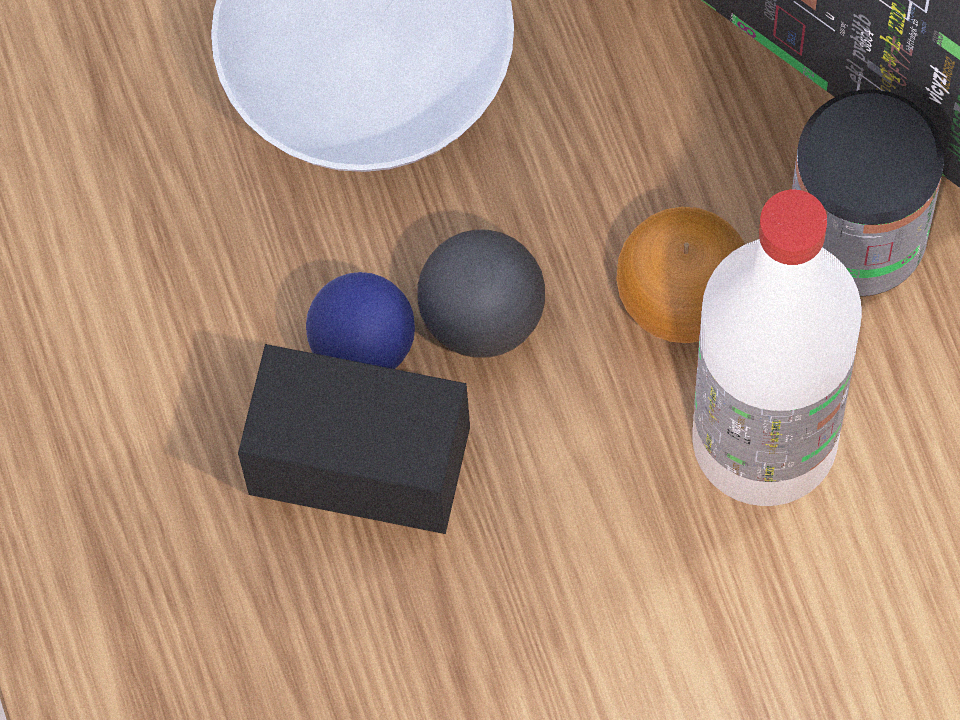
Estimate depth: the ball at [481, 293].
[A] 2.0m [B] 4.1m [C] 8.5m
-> [A]
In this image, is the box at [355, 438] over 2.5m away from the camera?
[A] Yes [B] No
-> [B]
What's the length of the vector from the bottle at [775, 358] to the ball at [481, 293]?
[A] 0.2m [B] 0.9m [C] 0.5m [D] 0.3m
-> [A]
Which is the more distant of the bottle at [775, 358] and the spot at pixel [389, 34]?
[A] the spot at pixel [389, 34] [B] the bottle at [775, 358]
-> [A]
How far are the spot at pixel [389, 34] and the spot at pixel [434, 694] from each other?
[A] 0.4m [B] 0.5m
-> [A]
